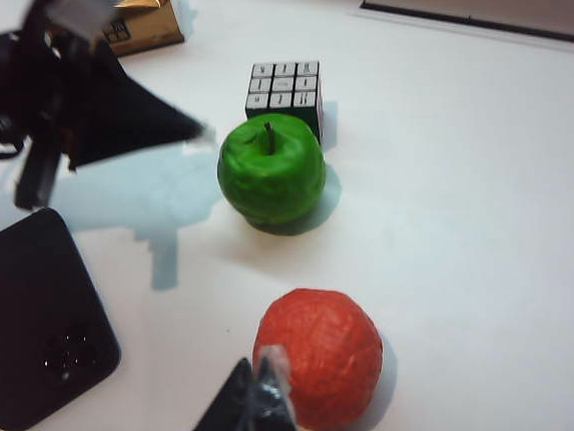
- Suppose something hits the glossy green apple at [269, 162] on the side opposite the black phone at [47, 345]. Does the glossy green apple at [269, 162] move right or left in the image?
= left
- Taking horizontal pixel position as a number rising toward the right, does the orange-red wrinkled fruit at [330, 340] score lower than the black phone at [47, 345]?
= no
